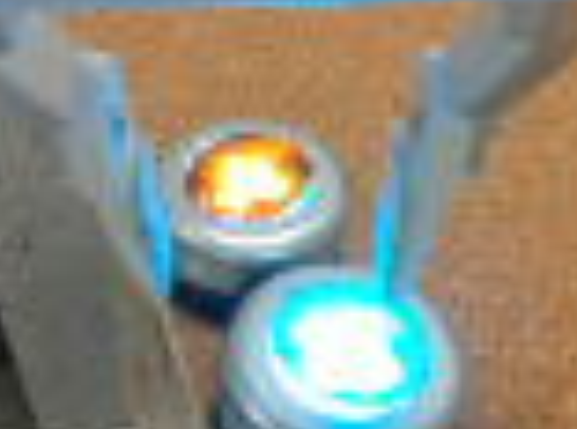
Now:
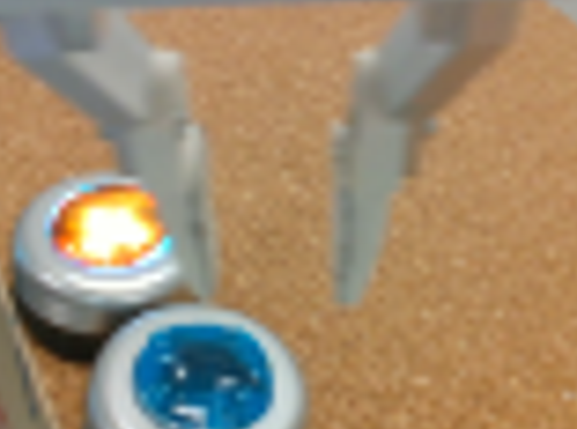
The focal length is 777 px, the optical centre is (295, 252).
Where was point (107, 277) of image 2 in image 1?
[243, 231]
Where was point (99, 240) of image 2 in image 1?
[236, 192]
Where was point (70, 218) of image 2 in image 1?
[204, 169]
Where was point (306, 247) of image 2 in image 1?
[462, 206]
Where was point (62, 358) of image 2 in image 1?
[194, 314]
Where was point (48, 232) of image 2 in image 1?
[182, 186]
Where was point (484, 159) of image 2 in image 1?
out of view
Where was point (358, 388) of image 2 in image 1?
[522, 365]
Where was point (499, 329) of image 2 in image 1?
out of view
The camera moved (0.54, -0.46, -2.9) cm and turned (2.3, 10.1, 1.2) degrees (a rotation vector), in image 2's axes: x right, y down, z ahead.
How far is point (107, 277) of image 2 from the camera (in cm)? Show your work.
Match in image 1: (243, 231)
Lens distortion: small
Without the rotation = (243, 231) rotated by (-2.3, -10.1, -1.2) degrees = (102, 265)
Parallax in y = 265 - 277 = -12 px
Pixels from centre = 265 - 252 = 13 px
Depth = (focal length * move down - pixels from centre * move ahead) / parallax = (777 * (-0.46) - 13 * (-2.9)) / (-12) = (-357.42 - (-37.7)) / (-12) = -319.72 / (-12) = 26.6 cm
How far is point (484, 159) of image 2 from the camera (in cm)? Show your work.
Match in image 1: out of view, so can't triangulate
Depth ≈ 41.4 cm
